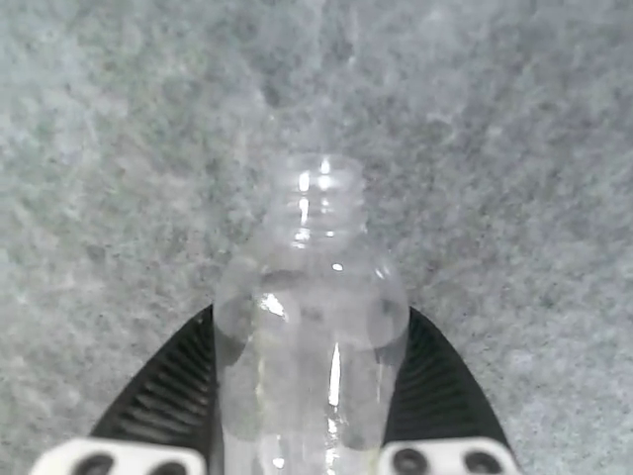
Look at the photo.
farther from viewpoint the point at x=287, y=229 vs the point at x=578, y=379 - The point at x=578, y=379.
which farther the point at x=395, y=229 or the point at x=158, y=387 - The point at x=395, y=229.
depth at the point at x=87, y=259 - 11.2 cm.
